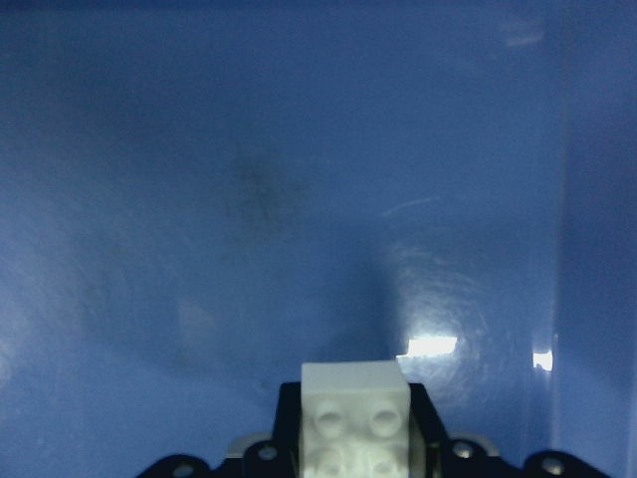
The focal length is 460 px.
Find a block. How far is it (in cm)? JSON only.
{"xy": [354, 402], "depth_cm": 13.7}
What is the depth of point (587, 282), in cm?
16.2
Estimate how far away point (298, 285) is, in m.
0.155
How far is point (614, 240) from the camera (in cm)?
15.2
